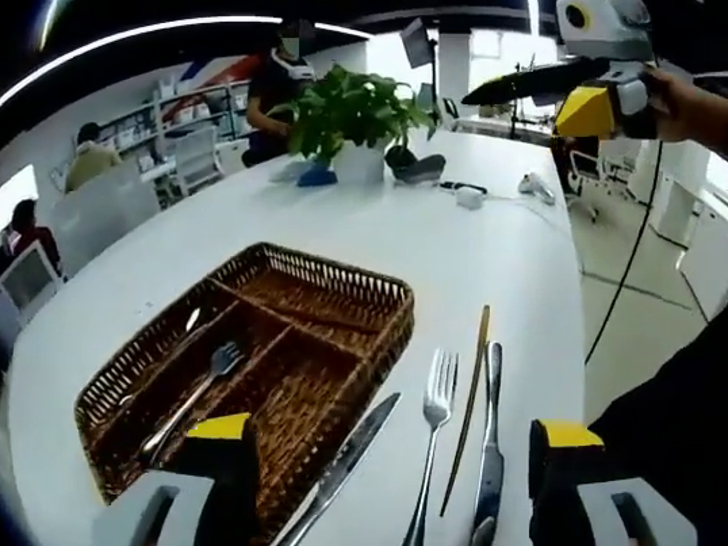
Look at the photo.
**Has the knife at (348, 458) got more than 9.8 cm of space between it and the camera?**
Yes

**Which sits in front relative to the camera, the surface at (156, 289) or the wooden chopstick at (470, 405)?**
The wooden chopstick at (470, 405)

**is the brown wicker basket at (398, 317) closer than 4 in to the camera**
No

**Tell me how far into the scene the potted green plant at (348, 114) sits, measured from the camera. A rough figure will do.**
56 cm

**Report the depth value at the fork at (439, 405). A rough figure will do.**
22 cm

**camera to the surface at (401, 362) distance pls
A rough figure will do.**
27 cm

